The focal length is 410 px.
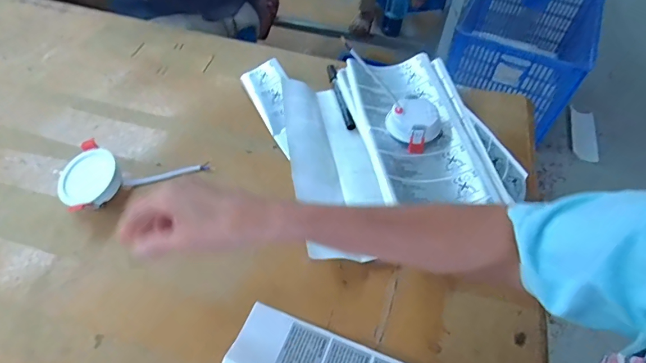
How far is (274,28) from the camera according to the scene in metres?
2.097

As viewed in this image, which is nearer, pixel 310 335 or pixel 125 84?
pixel 310 335

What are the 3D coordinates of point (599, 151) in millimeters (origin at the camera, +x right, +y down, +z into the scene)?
(1194, -130, 1756)

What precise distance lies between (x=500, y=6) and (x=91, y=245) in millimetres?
2250

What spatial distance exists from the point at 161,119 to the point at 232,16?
2.719 ft

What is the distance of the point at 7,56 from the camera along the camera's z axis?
653mm

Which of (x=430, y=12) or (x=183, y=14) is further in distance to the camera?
(x=430, y=12)

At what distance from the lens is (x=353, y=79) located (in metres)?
0.598

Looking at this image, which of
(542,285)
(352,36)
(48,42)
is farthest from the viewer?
(352,36)

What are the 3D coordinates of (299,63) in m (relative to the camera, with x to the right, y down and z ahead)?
(-0.039, -0.200, 0.688)

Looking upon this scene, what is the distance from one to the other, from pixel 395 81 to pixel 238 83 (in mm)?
243

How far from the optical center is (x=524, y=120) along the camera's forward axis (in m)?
0.612

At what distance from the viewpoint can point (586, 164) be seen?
1735 millimetres

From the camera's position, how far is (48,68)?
2.083 ft

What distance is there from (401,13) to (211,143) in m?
1.987

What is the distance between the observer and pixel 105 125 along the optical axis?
1.863 feet

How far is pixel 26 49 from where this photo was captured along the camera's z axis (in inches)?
26.20

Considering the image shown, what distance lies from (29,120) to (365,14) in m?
1.624

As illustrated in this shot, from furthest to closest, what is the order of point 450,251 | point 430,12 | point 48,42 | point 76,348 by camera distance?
point 430,12, point 48,42, point 76,348, point 450,251

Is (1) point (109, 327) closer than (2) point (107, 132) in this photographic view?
Yes

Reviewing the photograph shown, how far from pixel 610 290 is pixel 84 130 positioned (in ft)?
1.987

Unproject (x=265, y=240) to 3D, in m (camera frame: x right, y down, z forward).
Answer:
(-0.046, 0.047, 0.324)

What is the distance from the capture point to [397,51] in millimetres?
1955
